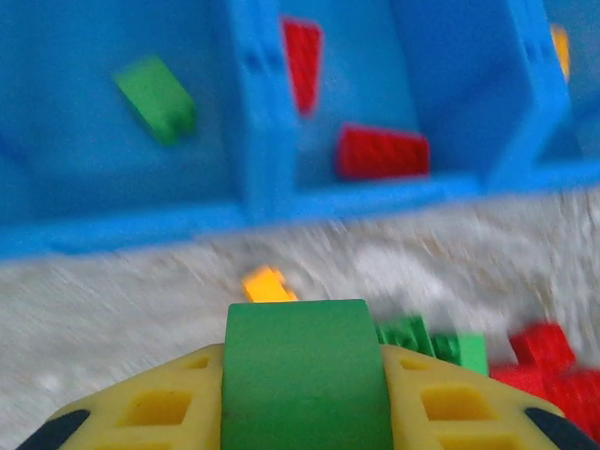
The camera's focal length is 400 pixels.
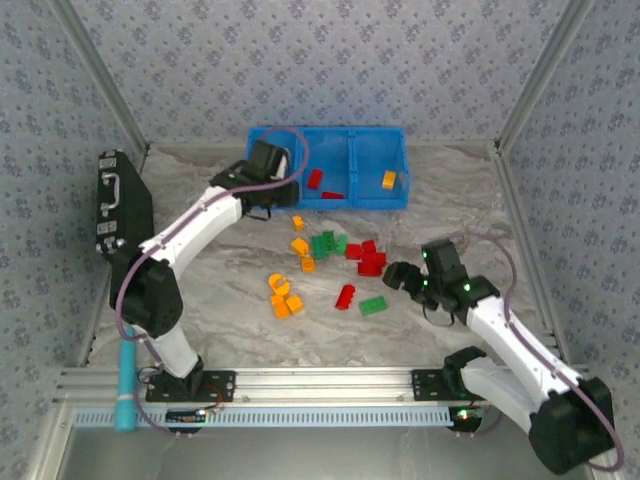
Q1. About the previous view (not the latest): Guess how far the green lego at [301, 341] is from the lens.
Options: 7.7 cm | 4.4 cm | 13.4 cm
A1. 7.7 cm

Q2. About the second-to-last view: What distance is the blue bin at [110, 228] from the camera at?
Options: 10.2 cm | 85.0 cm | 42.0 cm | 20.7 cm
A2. 20.7 cm

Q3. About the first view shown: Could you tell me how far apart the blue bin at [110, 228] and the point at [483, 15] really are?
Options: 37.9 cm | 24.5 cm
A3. 24.5 cm

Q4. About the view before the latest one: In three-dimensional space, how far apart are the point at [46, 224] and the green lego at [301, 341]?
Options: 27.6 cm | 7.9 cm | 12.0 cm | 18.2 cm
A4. 18.2 cm

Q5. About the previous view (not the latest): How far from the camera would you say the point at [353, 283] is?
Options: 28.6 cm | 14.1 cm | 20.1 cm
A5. 28.6 cm

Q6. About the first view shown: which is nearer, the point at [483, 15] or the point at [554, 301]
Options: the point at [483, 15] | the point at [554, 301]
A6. the point at [483, 15]

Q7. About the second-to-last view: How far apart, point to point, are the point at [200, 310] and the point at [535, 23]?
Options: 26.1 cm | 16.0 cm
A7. 26.1 cm

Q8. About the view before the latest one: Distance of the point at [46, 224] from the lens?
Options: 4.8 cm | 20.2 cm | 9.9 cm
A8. 20.2 cm

